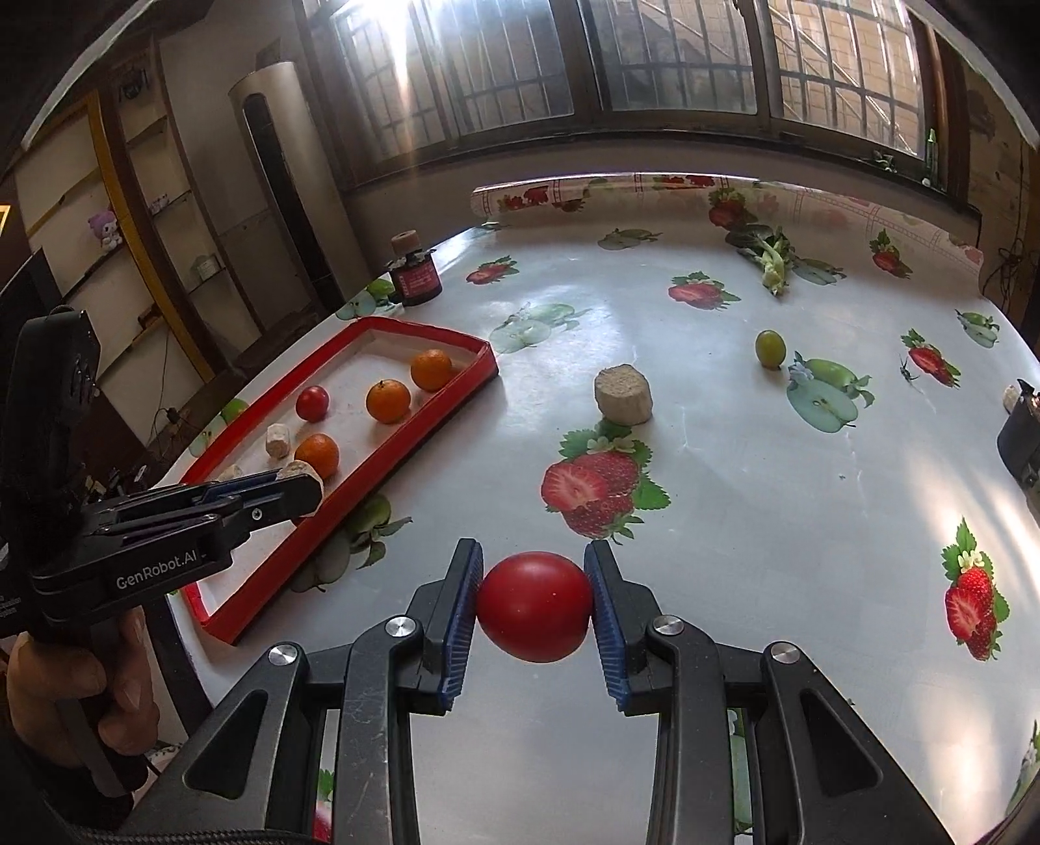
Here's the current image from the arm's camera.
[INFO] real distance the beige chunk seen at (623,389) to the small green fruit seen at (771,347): 12.9 cm.
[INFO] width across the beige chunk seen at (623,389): 3.5 cm.
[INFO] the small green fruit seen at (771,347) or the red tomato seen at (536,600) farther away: The small green fruit.
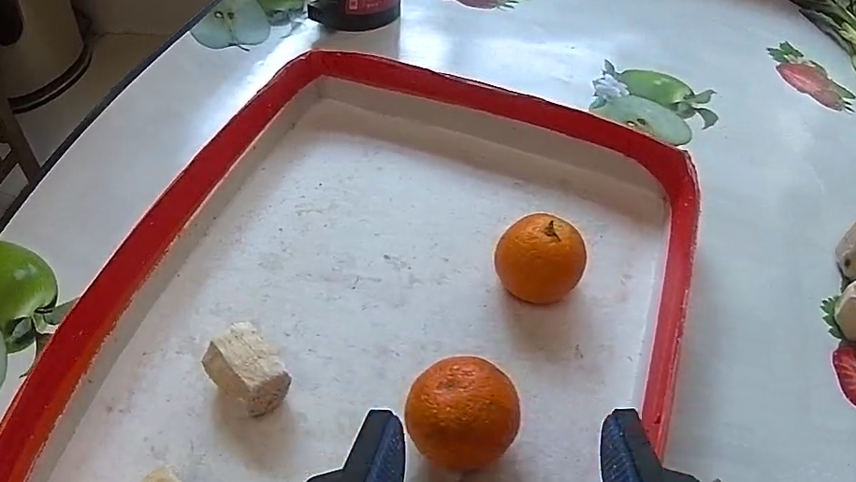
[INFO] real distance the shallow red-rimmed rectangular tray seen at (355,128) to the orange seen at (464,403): 17.1 cm.
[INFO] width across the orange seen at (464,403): 3.5 cm.
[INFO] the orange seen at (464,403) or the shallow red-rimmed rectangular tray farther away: The shallow red-rimmed rectangular tray.
